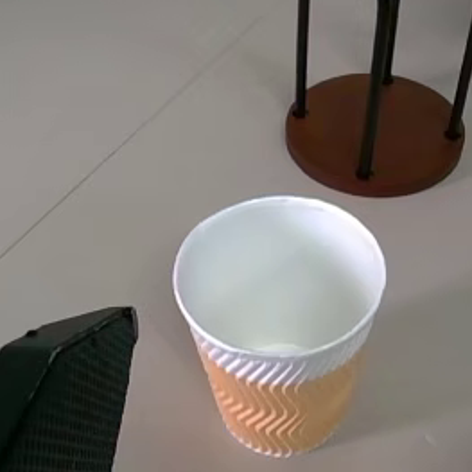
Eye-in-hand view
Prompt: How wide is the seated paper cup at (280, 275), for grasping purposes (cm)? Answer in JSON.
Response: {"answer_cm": 6.6}

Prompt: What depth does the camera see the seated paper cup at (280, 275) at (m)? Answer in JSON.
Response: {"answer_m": 0.277}

